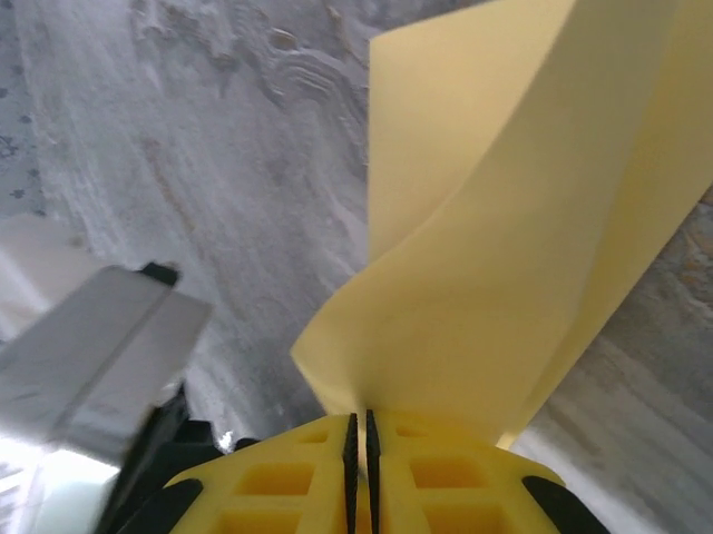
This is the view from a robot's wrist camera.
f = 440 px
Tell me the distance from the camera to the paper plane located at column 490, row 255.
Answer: 84 millimeters
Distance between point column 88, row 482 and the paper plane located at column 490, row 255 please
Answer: 82 millimeters
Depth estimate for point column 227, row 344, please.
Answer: 202 millimeters
